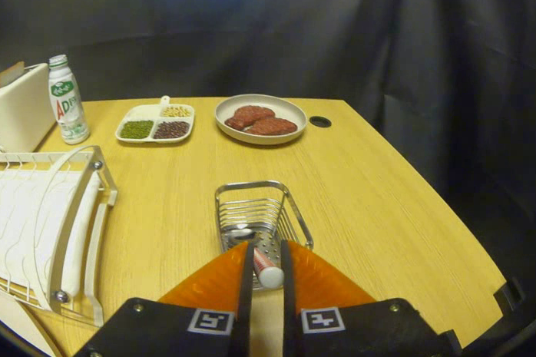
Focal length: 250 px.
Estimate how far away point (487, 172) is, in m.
0.585
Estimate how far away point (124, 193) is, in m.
0.311
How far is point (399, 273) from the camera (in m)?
0.226
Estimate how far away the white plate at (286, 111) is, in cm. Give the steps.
Actual size: about 18.7 cm
Edges: (216, 119), (306, 119)
Apparent size = 306 - 216 = 90 px
Depth = focal length * actual size / apparent size = 250 * 18.7 / 90 = 51.9 cm
